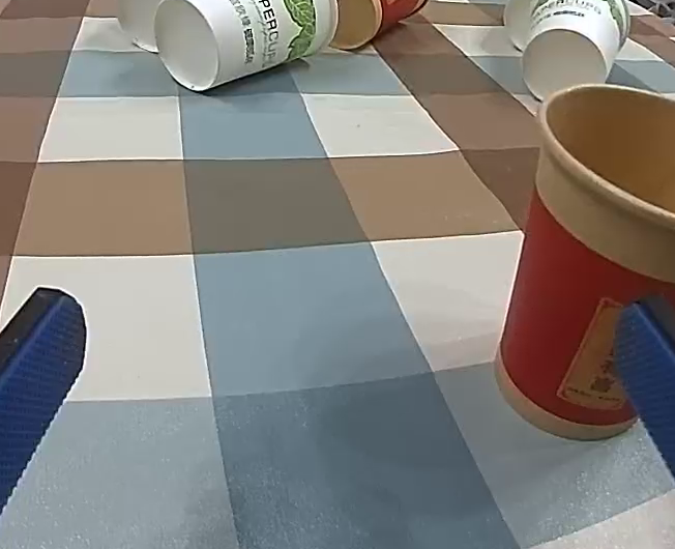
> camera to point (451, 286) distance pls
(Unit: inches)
Approximately 9.7 in
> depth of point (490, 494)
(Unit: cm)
Approximately 17.4 cm
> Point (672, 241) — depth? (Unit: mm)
Approximately 131 mm
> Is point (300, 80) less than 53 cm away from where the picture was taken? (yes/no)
Yes
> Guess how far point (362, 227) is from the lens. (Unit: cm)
Approximately 26.9 cm
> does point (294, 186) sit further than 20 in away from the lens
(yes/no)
No
